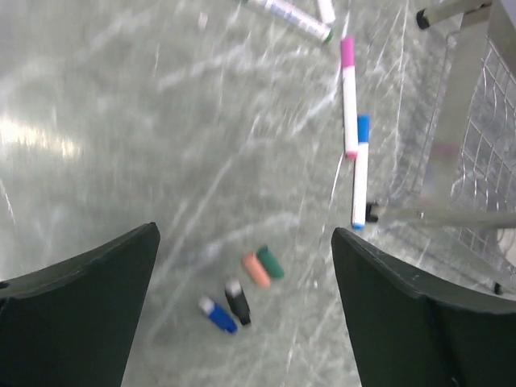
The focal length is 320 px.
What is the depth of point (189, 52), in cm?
23.8
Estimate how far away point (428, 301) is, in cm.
6.6
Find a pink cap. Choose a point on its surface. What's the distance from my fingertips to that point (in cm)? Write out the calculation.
Where the fingertips would meet: pixel (244, 233), depth ≈ 14.9 cm
Pink cap: pixel (348, 42), depth ≈ 31.9 cm
Forward = object depth - fingertip depth = 31.9 - 14.9 = 17.0 cm
Right of the fingertips ≈ 9.9 cm
Down from the fingertips ≈ -17.4 cm
Distance = √(forward² + right² + down²) = √(17.0² + 9.9² + (-17.4)²) = 26.3 cm
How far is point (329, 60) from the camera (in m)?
0.315
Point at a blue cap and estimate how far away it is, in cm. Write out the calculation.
Location: (363, 118)
Opposite edges: (363, 115), (363, 142)
Span in pixels = 142 - 115 = 27 px
Actual span ≈ 2.8 cm
Depth = focal length × actual span / span in pixels = 320 × 2.8 / 27 = 33.2 cm
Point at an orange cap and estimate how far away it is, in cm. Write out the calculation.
Location: (256, 272)
Opposite edges: (246, 254), (266, 286)
Span in pixels = √((266 - 246)² + (286 - 254)²) = 38 px
Actual span ≈ 3.2 cm
Depth = focal length × actual span / span in pixels = 320 × 3.2 / 38 = 26.9 cm
